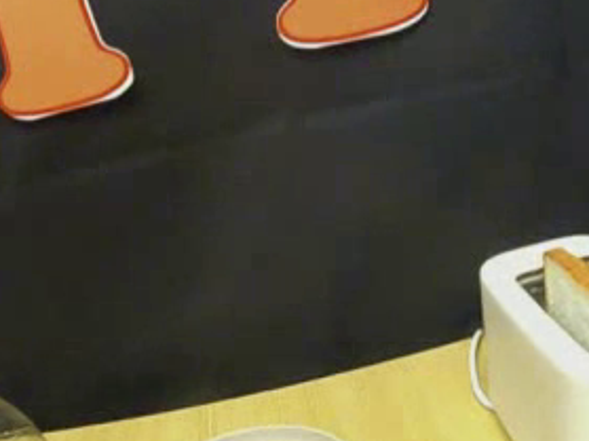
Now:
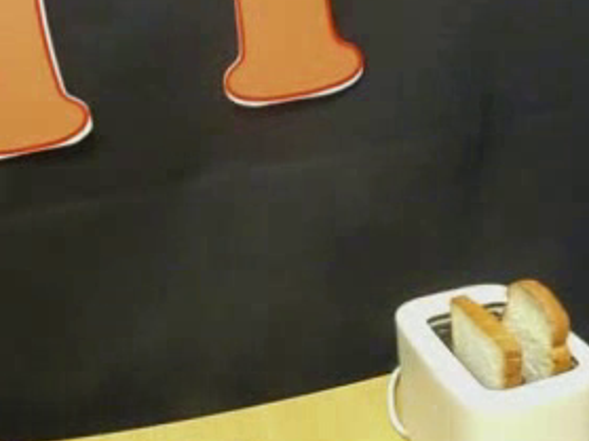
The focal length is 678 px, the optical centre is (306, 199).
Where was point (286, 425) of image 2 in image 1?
[358, 400]
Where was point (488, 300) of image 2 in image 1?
[587, 253]
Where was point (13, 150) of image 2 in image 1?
[50, 109]
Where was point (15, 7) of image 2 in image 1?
out of view
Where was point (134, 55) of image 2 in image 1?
[174, 1]
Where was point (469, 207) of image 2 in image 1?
[549, 156]
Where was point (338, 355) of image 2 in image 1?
[414, 320]
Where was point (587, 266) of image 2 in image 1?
out of view
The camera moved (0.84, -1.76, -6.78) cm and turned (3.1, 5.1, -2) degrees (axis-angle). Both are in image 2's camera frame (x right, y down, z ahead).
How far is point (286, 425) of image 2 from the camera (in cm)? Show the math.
Match in image 1: (358, 400)
Lens distortion: too large to triangulate
Estimated depth ≈ 71.2 cm
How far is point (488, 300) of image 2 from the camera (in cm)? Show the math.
Match in image 1: (587, 253)
Lens distortion: too large to triangulate
Estimated depth ≈ 57.9 cm
